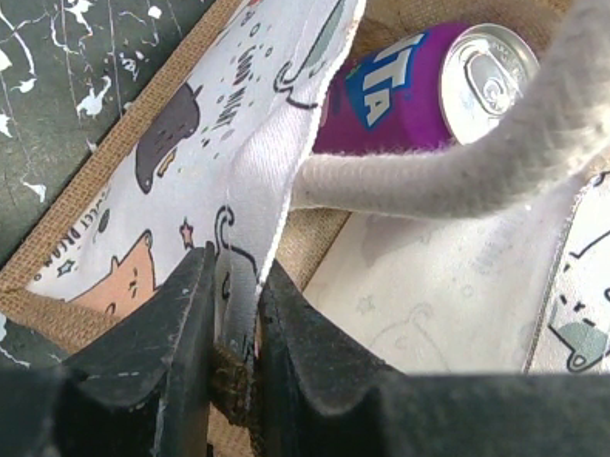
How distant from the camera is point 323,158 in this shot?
0.405 ft

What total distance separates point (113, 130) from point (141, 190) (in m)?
0.072

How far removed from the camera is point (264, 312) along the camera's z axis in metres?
0.113

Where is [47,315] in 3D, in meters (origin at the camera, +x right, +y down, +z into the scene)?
(-0.098, 0.033, 0.224)

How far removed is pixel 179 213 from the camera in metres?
0.171

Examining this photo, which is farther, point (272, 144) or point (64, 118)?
point (64, 118)

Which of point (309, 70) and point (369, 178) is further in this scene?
point (309, 70)

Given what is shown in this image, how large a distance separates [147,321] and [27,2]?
8.57 inches

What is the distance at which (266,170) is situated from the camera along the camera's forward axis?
5.20 inches

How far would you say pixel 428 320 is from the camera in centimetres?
25.2

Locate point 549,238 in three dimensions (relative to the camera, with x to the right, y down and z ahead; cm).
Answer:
(9.0, 0.3, 23.4)

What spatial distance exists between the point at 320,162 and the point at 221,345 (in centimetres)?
4.5

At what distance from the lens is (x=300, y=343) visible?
0.091 m

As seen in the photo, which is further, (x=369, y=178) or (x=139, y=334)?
(x=369, y=178)

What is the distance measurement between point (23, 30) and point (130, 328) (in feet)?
0.700

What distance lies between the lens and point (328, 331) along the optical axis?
0.319 ft

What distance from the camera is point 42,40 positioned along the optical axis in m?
0.256
